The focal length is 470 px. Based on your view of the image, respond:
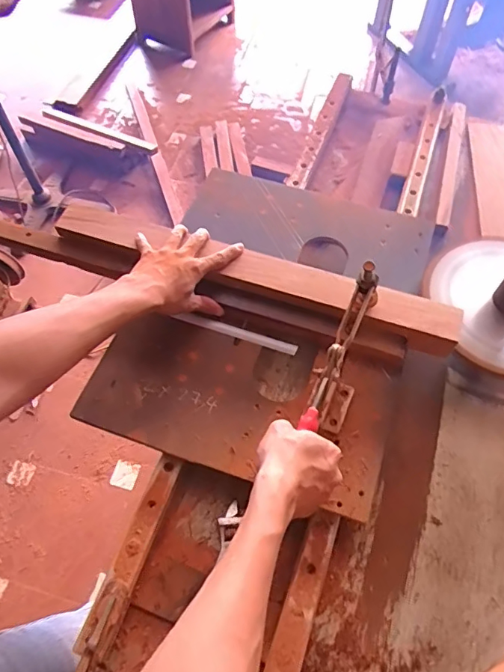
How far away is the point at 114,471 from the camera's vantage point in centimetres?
140.5

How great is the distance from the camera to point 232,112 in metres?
2.27

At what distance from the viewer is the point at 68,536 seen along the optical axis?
131.5 centimetres

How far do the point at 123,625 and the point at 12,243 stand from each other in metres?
0.54

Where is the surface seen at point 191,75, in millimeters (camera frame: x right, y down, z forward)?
(-313, -1338, 2431)

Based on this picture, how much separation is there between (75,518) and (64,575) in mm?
142

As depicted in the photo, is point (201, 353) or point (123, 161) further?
point (123, 161)

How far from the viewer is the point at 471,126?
966 millimetres

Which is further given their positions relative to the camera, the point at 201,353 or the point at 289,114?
the point at 289,114

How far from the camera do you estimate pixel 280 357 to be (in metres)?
0.71

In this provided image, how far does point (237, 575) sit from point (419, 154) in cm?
82.9

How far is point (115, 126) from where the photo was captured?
213.8cm

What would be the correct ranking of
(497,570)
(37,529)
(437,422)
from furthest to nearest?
(37,529)
(437,422)
(497,570)

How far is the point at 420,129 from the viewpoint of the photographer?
0.95 m

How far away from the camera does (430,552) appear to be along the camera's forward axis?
23.07 inches

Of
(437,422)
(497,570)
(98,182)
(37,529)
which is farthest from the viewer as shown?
(98,182)

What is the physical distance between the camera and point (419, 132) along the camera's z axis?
0.95 metres

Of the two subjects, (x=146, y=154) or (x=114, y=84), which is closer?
(x=146, y=154)

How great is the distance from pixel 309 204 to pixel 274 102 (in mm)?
1793

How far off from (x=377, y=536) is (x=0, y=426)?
1.28 meters

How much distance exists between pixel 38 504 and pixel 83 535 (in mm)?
164

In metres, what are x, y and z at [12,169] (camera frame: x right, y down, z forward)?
(-0.943, -0.655, 1.864)

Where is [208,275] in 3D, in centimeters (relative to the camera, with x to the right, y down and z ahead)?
(-6.2, -8.7, 67.6)
